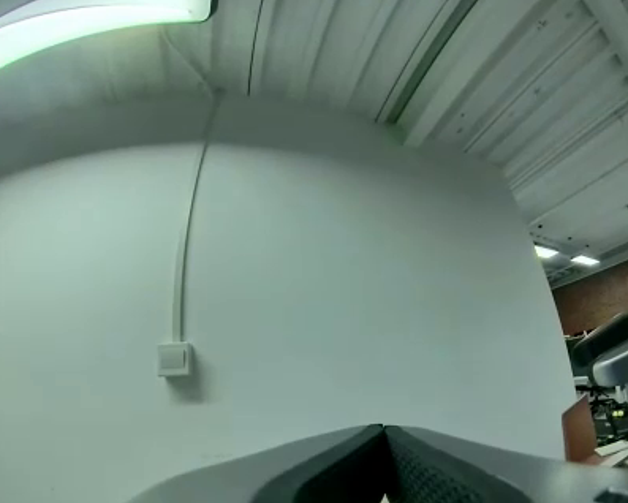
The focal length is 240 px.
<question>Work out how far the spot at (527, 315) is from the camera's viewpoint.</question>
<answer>roughly 954mm</answer>
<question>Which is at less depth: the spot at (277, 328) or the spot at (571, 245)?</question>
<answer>the spot at (277, 328)</answer>
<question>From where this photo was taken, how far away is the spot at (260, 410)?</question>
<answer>roughly 591mm</answer>
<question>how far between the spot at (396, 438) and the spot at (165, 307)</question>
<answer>roughly 786mm</answer>
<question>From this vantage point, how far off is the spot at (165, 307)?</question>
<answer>roughly 694mm</answer>
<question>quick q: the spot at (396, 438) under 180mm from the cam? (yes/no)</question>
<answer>yes</answer>
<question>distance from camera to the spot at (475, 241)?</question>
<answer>roughly 1116mm</answer>
